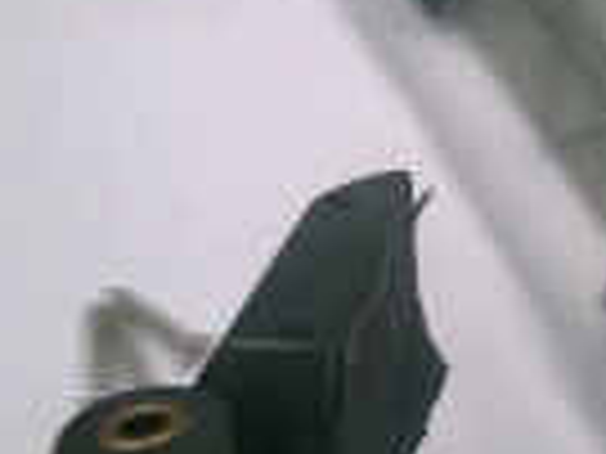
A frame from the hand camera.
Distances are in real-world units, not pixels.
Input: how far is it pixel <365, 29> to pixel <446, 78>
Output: 2.7 centimetres
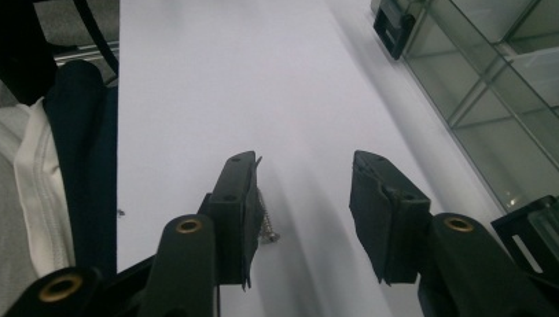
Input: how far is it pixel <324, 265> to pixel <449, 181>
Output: 6.6 centimetres
